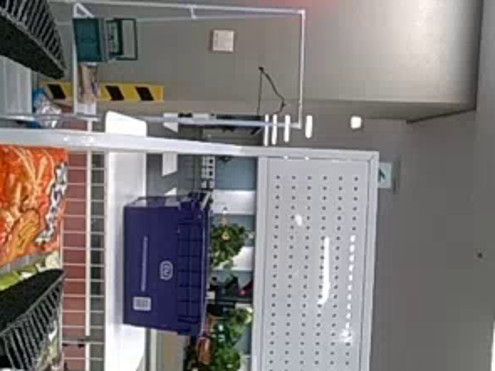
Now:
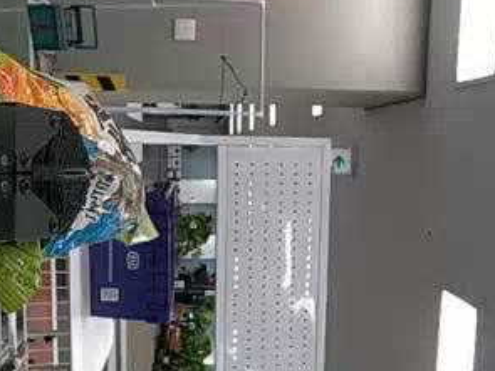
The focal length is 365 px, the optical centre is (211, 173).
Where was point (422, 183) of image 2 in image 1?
[471, 201]
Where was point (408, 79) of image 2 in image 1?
[457, 91]
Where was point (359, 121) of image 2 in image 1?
[402, 134]
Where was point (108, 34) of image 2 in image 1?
[148, 46]
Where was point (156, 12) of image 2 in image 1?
[195, 25]
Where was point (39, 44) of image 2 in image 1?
[82, 56]
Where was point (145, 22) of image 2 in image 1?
[184, 34]
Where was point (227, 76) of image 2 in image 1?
[265, 87]
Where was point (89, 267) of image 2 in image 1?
[123, 274]
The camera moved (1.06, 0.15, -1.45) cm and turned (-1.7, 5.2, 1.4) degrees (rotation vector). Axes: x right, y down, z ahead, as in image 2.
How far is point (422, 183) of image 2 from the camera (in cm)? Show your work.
Same point in image 1: (471, 201)
Lens distortion: small
Corrected for the turn = (471, 201) rotated by (1.7, -5.2, -1.4) degrees = (424, 183)
Parallax in x = 424 − 422 = 2 px, too small to triangulate
Depth ≈ 232.7 cm
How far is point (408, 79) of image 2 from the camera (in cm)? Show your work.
Same point in image 1: (457, 91)
Lens distortion: small
Corrected for the turn = (457, 91) rotated by (1.7, -5.2, -1.4) degrees = (411, 79)
Parallax in x = 411 − 408 = 3 px, too small to triangulate
Depth ≈ 229.2 cm
